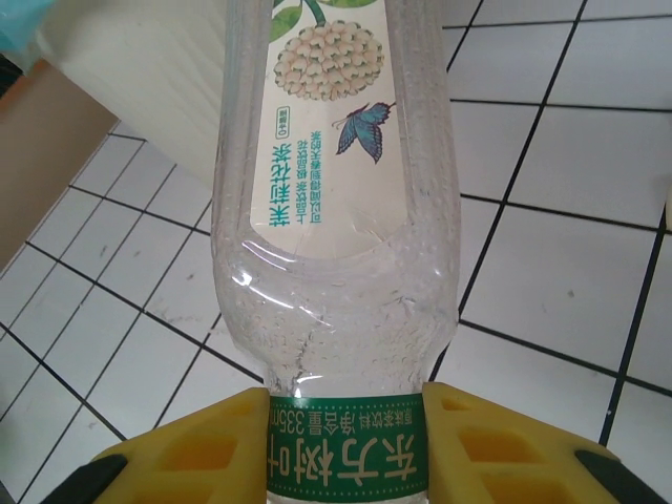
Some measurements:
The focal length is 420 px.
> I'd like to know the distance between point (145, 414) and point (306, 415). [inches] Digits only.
13.6
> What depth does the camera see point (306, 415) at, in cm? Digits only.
7.7
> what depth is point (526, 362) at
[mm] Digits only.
260
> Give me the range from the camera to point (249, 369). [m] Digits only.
0.340
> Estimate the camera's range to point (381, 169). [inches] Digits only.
3.2
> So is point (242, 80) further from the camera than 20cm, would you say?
no
